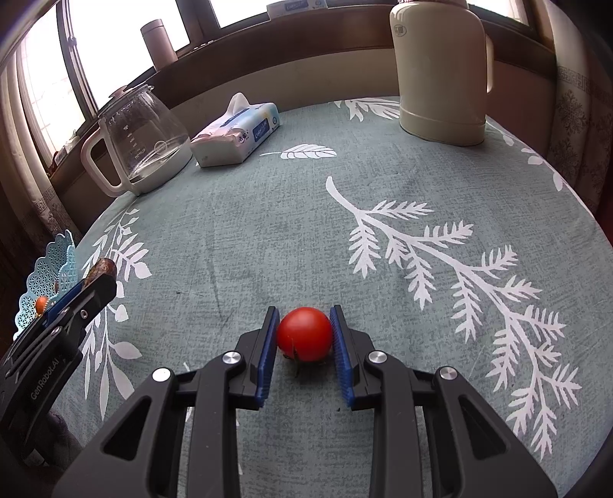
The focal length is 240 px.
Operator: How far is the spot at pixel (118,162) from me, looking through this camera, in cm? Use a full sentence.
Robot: Looking through the camera, the spot at pixel (118,162) is about 30 cm away.
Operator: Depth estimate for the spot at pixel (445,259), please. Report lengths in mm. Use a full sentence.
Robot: The spot at pixel (445,259) appears at a camera distance of 131 mm.
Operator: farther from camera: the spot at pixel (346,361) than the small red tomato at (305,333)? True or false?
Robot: false
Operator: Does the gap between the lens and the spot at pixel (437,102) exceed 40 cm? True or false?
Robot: false
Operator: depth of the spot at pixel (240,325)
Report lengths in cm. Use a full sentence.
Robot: From the lens, the spot at pixel (240,325) is about 14 cm away.
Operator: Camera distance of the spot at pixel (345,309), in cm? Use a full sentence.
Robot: The spot at pixel (345,309) is at a depth of 13 cm.
